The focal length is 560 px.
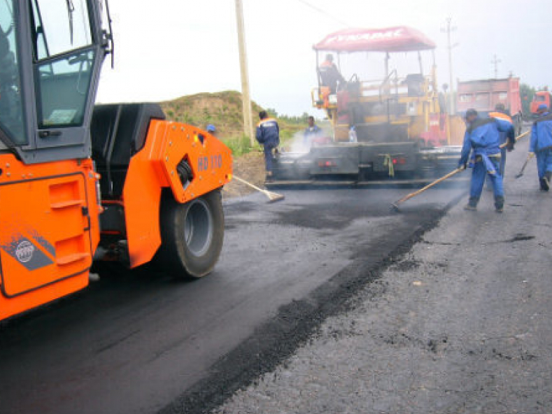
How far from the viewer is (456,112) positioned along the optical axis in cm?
2579

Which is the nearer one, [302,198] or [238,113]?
[302,198]

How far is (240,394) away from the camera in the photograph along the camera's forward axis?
3.13 meters

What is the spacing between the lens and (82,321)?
14.5 ft

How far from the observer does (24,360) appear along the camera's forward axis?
371 cm

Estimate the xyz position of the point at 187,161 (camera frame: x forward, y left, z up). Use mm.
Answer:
(5082, 806, 413)

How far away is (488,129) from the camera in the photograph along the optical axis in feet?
28.8

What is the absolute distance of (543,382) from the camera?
3.16m

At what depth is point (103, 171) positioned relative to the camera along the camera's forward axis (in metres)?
4.51

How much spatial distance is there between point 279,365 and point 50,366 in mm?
1492

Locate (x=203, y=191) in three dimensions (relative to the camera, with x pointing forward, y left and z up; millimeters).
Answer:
(5328, 691, 151)

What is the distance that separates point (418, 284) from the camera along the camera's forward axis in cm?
506

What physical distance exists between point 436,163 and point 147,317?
8.15m

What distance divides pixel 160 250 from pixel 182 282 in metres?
0.49

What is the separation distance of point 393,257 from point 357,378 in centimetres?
291

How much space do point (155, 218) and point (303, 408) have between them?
229 centimetres

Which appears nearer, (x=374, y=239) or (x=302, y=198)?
(x=374, y=239)

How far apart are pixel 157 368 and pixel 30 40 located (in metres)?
2.19

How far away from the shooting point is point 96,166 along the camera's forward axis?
4.55 metres

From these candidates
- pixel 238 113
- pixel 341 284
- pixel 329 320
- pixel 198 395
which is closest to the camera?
pixel 198 395

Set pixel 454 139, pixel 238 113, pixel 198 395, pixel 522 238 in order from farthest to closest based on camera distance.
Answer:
pixel 238 113 > pixel 454 139 > pixel 522 238 > pixel 198 395

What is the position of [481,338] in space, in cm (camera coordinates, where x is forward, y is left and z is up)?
(380, -141, -90)

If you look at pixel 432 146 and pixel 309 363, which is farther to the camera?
pixel 432 146
